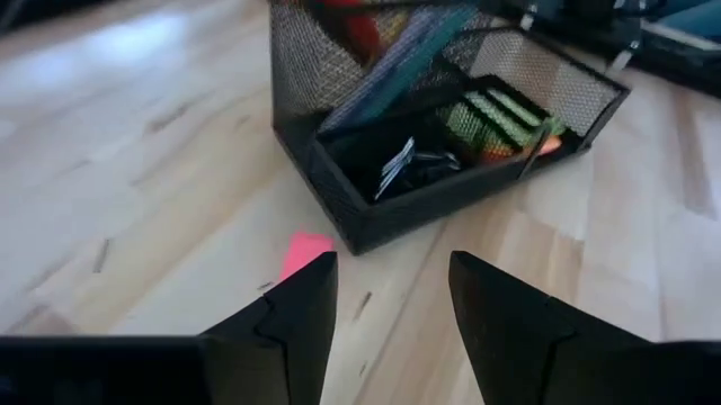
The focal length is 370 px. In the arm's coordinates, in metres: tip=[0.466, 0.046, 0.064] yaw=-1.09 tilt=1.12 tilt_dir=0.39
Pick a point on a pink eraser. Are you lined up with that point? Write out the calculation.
Pink eraser: at (311, 245)
Going straight down, the gripper lands at: (359, 353)
Offset right in the picture ≈ -0.026 m
Offset up in the picture ≈ 0.051 m
Picture right, in the arm's axes = (cos(yaw), sin(yaw)) = (cos(-1.09), sin(-1.09)) = (0.462, -0.887)
Picture up, in the arm's axes = (-sin(yaw), cos(yaw)) = (0.887, 0.462)
Move = offset right · picture right + offset up · picture up = -0.026 · (0.462, -0.887) + 0.051 · (0.887, 0.462) = (0.033, 0.047) m
Target = tip + move = (0.466, 0.046) + (0.033, 0.047) = (0.499, 0.093) m
Length of the move = √(0.033² + 0.047²) = 0.057 m
Lined up (within 0.02 m)? 0.057 ≥ 0.02, so no
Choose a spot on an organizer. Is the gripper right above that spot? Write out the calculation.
Organizer: at (493, 73)
Going straight down, the gripper lands at: (359, 353)
Offset right in the picture ≈ 0.114 m
Offset up in the picture ≈ 0.246 m
Picture right, in the arm's axes = (cos(yaw), sin(yaw)) = (cos(-1.09), sin(-1.09)) = (0.462, -0.887)
Picture up, in the arm's axes = (-sin(yaw), cos(yaw)) = (0.887, 0.462)
Move = offset right · picture right + offset up · picture up = 0.114 · (0.462, -0.887) + 0.246 · (0.887, 0.462) = (0.271, 0.013) m
Target = tip + move = (0.466, 0.046) + (0.271, 0.013) = (0.737, 0.059) m
Length of the move = √(0.271² + 0.013²) = 0.271 m
Lined up (within 0.02 m)? 0.271 ≥ 0.02, so no
